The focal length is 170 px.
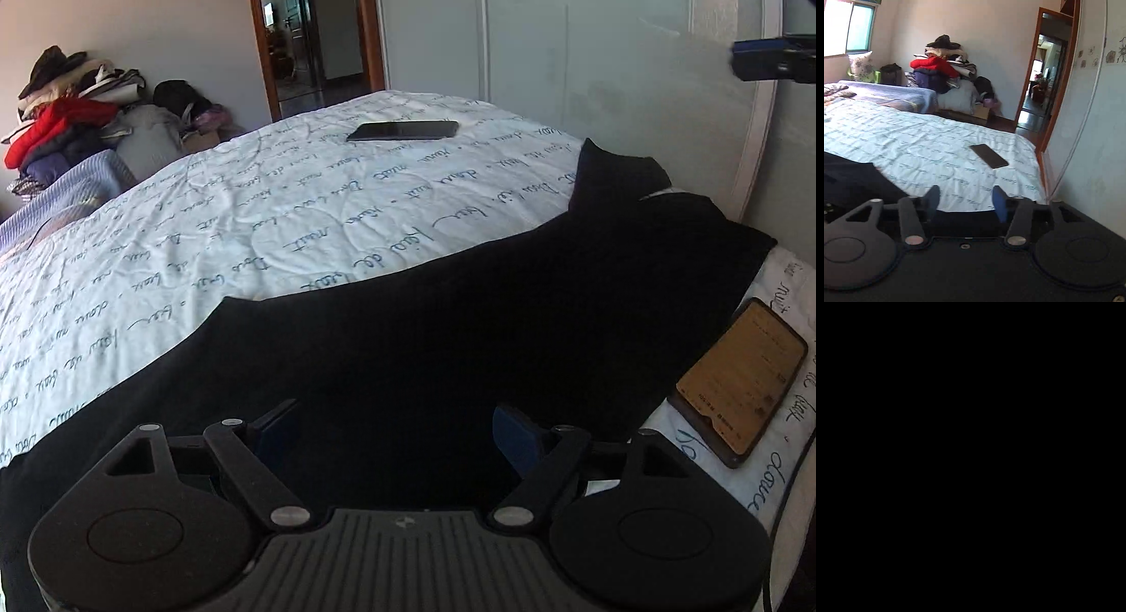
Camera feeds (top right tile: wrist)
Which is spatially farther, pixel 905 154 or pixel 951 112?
pixel 951 112

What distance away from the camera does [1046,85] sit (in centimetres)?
417.1

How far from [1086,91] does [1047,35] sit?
3.367 metres

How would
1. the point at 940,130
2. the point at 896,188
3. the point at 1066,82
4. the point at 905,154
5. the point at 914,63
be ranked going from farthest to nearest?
1. the point at 914,63
2. the point at 1066,82
3. the point at 940,130
4. the point at 905,154
5. the point at 896,188

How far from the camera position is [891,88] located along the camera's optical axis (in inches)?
56.60

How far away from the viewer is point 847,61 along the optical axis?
1.877 metres

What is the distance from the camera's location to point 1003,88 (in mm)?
2601

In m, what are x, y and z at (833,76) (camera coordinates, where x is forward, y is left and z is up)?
(1.743, 2.086, 1.120)

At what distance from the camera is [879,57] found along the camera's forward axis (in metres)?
2.509

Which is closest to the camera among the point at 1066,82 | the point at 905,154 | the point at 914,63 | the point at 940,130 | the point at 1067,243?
the point at 1067,243

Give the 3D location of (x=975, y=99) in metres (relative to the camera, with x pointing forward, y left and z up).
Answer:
(2.412, -0.019, 0.740)

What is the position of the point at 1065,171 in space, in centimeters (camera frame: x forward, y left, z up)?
(95.5, -55.4, -12.4)

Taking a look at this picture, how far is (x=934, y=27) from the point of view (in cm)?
236.2

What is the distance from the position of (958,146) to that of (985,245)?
2.035ft

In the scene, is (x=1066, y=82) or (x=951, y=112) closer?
(x=1066, y=82)

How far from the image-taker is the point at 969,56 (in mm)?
2484

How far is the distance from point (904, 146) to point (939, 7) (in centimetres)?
293.3

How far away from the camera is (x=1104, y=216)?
435mm

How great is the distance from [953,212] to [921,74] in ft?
6.967

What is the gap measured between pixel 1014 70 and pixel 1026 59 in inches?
10.79

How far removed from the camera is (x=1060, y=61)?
344.5 centimetres

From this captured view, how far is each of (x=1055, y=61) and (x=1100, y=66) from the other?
3838mm

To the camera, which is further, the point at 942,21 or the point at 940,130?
the point at 942,21
